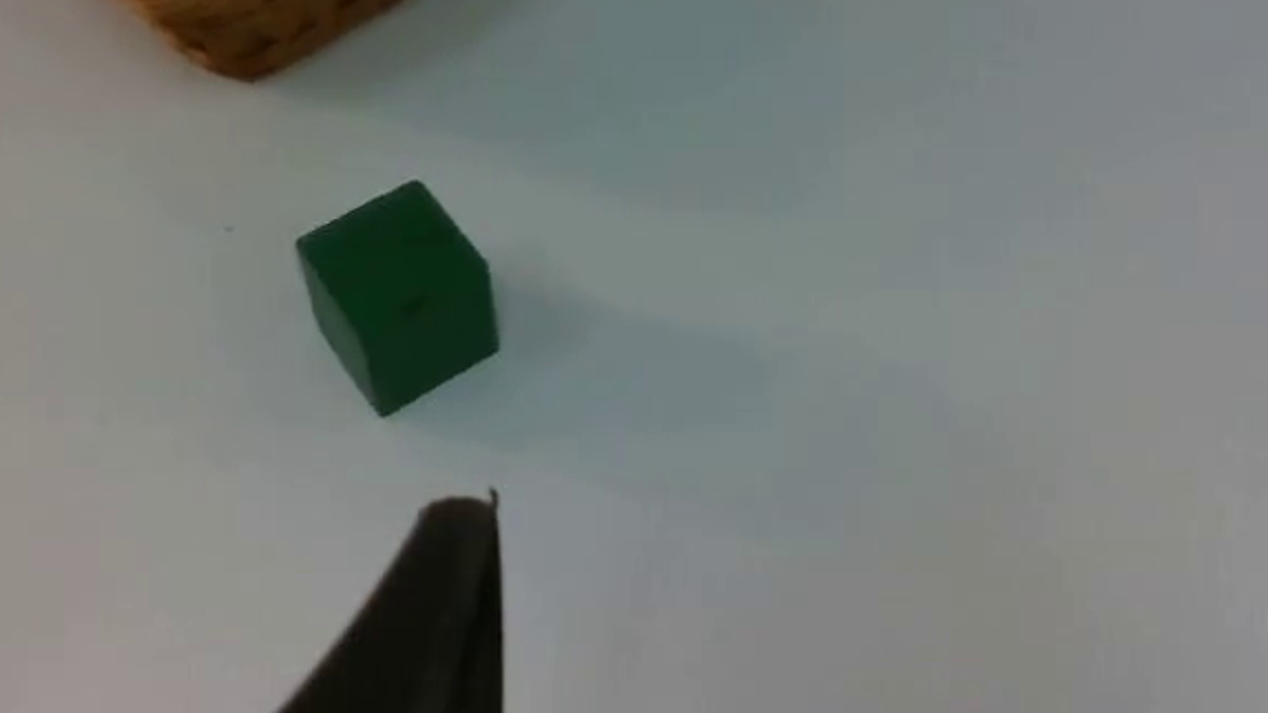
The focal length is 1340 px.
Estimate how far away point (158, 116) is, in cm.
56.3
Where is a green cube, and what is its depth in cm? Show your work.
Pixel: (399, 284)
Endpoints: (354, 210), (450, 377)
Apparent span = sqrt((450 - 354)**2 + (377 - 210)**2) = 193 px
Actual span ~ 6.6 cm
Depth = focal length * actual span / apparent span = 1340 * 6.6 / 193 = 45.8 cm
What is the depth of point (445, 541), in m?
0.11
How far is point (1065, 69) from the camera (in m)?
0.56
